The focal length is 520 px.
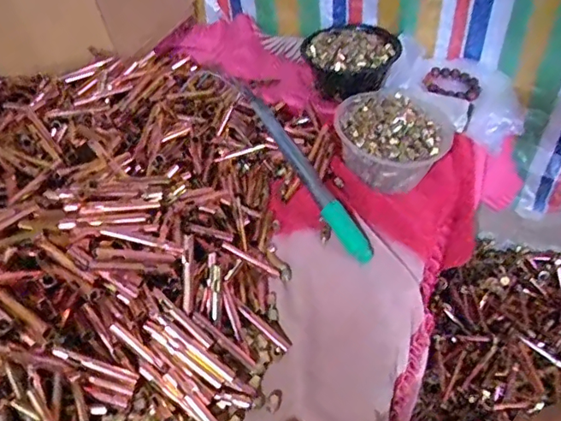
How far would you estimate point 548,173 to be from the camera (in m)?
1.020

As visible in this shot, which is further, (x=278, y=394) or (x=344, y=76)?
(x=344, y=76)

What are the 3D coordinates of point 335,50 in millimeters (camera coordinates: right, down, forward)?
(89, -258, 844)

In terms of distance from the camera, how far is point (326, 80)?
864 millimetres

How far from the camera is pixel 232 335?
1.825 ft

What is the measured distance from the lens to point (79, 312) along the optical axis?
20.15 inches

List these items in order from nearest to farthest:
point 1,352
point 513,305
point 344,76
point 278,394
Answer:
point 1,352 < point 278,394 < point 344,76 < point 513,305

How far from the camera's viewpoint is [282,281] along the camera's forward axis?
0.627 meters

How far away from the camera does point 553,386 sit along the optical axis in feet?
2.954

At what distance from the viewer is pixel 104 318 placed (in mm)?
515

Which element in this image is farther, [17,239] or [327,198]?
[327,198]

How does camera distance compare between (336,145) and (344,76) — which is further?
(344,76)

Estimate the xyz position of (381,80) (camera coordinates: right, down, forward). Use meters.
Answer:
(0.168, -0.216, 0.867)

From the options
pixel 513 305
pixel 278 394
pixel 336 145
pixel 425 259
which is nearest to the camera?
pixel 278 394

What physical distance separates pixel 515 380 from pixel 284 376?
1.757ft

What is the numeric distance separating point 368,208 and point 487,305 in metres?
0.443

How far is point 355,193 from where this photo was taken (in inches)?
28.68

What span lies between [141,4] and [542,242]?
995 mm

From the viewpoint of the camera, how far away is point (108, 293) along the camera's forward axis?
0.519 metres

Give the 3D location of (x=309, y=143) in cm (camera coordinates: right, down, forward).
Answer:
(4.4, -10.4, 80.8)

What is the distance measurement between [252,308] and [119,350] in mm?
150

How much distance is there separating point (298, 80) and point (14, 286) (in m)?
0.562

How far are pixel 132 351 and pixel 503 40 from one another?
72.4cm
